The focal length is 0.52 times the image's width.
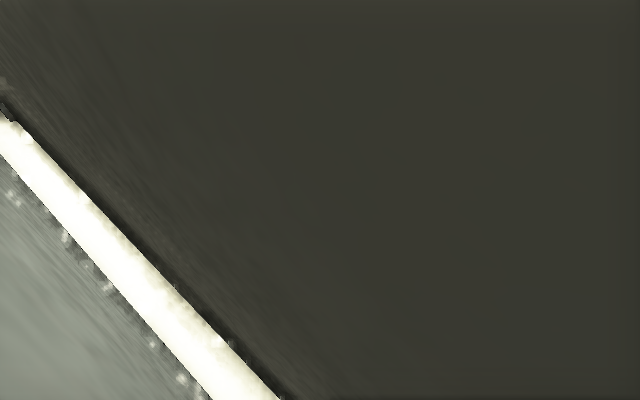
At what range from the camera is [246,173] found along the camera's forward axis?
198mm

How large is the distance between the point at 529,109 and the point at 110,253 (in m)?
1.28

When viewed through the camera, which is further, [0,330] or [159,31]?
[159,31]

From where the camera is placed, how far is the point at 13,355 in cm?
11.7

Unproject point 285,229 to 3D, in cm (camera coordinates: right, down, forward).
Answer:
(-2.1, 1.8, 20.8)

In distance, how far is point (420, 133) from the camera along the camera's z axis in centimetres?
9.9

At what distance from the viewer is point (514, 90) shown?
0.248ft

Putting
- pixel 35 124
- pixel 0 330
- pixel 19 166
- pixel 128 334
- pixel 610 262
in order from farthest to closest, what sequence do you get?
1. pixel 19 166
2. pixel 35 124
3. pixel 128 334
4. pixel 0 330
5. pixel 610 262

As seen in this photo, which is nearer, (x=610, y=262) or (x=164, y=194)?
(x=610, y=262)

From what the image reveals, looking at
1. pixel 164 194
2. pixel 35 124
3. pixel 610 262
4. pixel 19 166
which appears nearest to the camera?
pixel 610 262

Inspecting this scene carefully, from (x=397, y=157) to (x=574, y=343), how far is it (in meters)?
0.08

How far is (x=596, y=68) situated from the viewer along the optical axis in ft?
0.21

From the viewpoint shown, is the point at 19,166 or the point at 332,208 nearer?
the point at 332,208

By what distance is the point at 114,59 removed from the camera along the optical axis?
0.23 m

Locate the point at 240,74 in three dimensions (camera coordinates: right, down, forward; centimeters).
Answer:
(-3.3, -5.2, 14.2)

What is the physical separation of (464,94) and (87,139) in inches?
22.18

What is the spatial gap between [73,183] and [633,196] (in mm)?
1524

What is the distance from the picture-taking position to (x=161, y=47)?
17.5cm

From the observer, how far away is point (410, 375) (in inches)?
8.42

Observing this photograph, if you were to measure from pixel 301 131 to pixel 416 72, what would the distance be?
59mm

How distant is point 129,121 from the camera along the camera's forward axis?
0.970 feet

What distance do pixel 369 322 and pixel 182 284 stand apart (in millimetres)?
749

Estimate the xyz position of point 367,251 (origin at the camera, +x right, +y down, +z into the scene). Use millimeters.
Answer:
(22, 24, 159)
